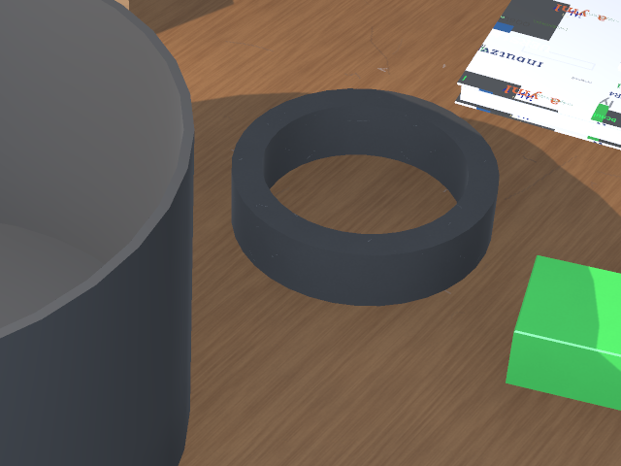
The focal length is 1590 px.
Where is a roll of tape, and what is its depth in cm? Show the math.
Location: (357, 256)
Edge pixels: (232, 197), (496, 197)
Size in pixels = 496 - 232 = 264 px
Physical size: about 9.5 cm
Distance from the camera = focal length * physical size / size in pixels = 1590 * 9.5 / 264 = 57.2 cm
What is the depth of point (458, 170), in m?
0.601
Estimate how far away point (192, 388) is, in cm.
53.0
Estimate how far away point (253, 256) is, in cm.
57.5
